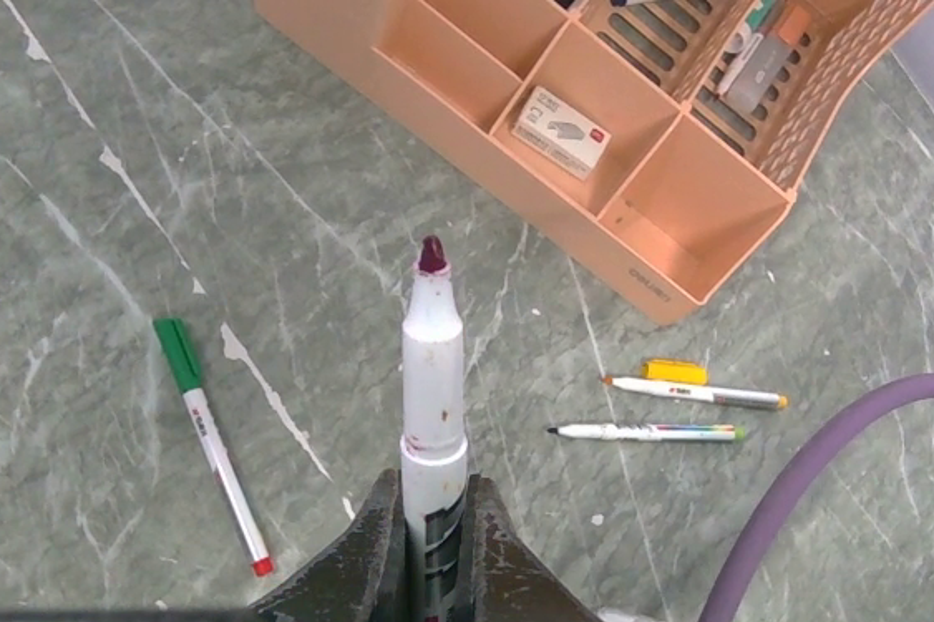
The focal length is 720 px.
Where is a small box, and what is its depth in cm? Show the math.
Pixel: (559, 133)
Opposite edges: (523, 107), (600, 159)
Apparent size = √((600 − 523)² + (159 − 107)²) = 93 px
Physical size ≈ 5.5 cm
Depth = focal length × physical size / apparent size = 720 × 5.5 / 93 = 42.6 cm
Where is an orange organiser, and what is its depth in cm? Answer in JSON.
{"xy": [440, 75], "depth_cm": 43.1}
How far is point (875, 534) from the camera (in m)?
0.49
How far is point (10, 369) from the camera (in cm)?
34.6
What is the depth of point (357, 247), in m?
0.42
